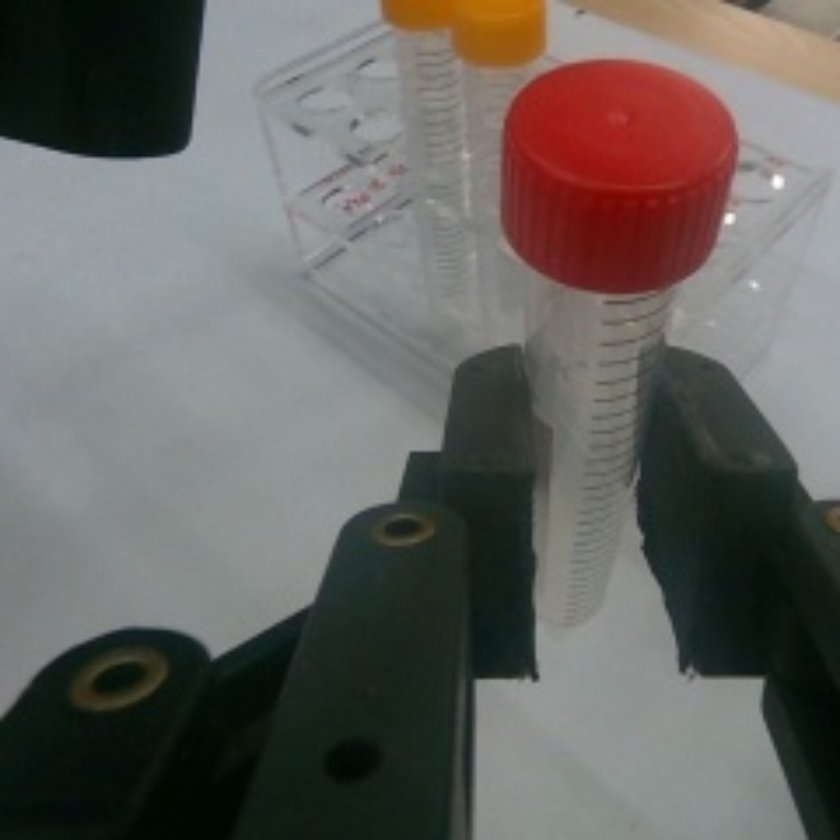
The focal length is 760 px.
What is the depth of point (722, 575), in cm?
8.1
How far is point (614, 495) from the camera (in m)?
0.099
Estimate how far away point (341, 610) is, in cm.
6.3
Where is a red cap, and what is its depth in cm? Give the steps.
Position in the image: (621, 134)
Endpoints: (621, 61), (621, 292)
Apparent span = 292 − 61 = 231 px
Physical span ≈ 1.9 cm
Depth = focal length × physical span / apparent span = 760 × 1.9 / 231 = 6.3 cm
